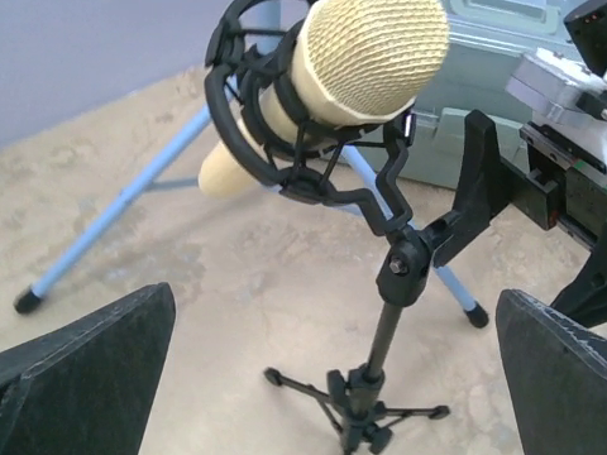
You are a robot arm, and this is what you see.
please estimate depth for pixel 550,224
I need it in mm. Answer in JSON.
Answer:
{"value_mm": 365}
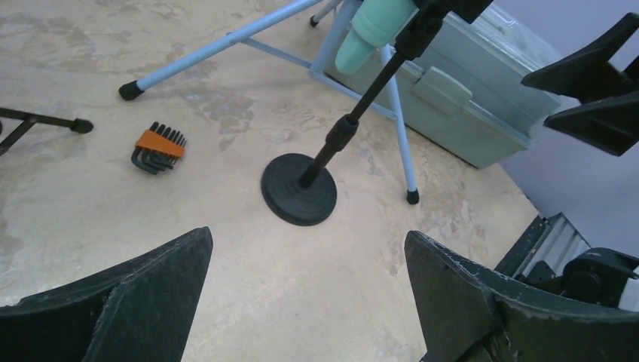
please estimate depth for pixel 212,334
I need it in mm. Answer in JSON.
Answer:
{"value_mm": 321}
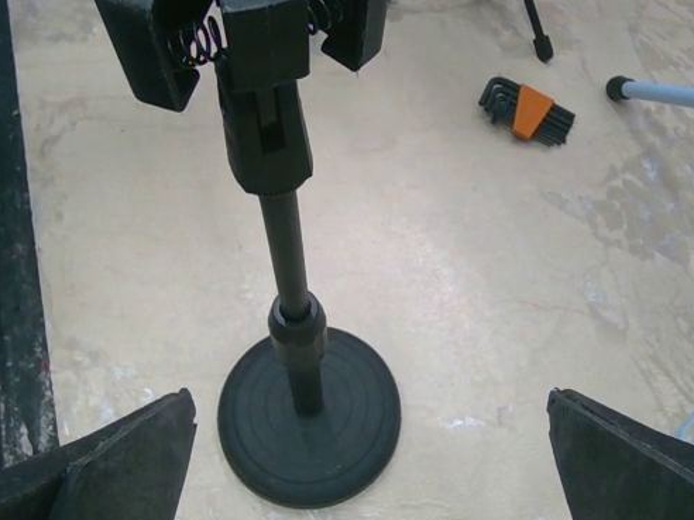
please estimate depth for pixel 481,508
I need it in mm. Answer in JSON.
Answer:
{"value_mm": 350}
